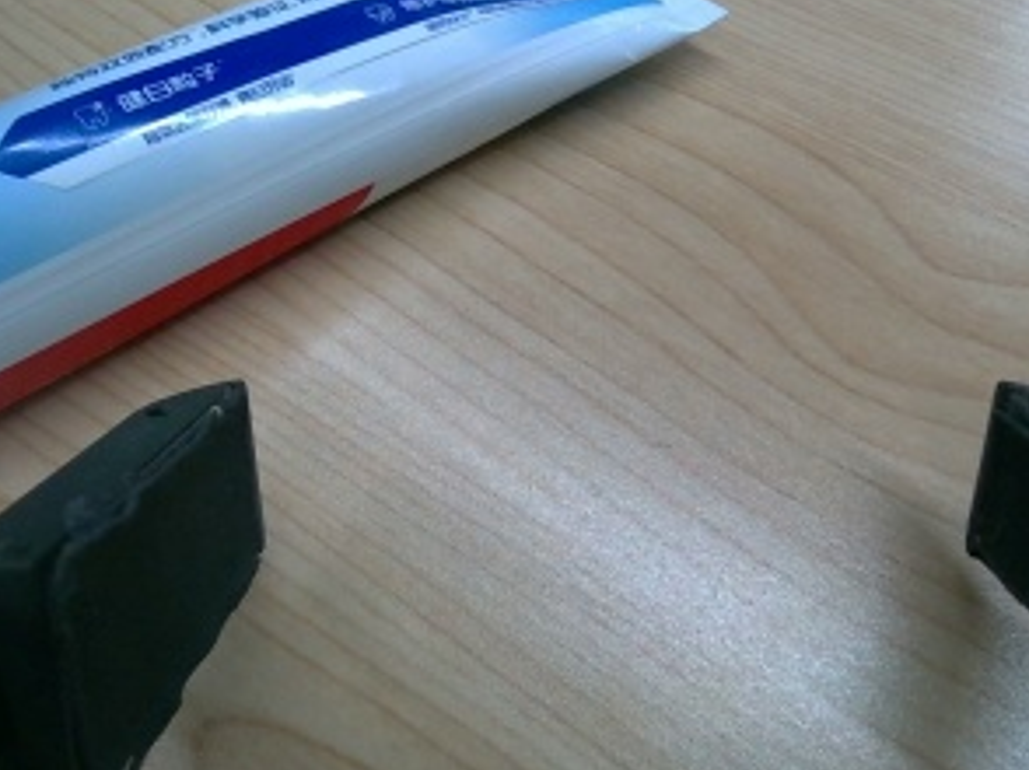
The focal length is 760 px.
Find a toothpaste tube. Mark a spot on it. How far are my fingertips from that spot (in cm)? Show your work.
Where the fingertips would meet: pixel (604, 407), depth ~ 11.2 cm
Toothpaste tube: pixel (54, 222), depth ~ 10.4 cm
Forward = object depth - fingertip depth = 10.4 - 11.2 = -0.8 cm
Right of the fingertips ~ -7.6 cm
Down from the fingertips ~ -2.6 cm
Distance = sqrt(forward**2 + right**2 + down**2) = sqrt((-0.8)**2 + (-7.6)**2 + (-2.6)**2) = 8.1 cm
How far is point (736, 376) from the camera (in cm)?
11.8
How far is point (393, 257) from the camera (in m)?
0.133
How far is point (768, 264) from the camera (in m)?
0.129
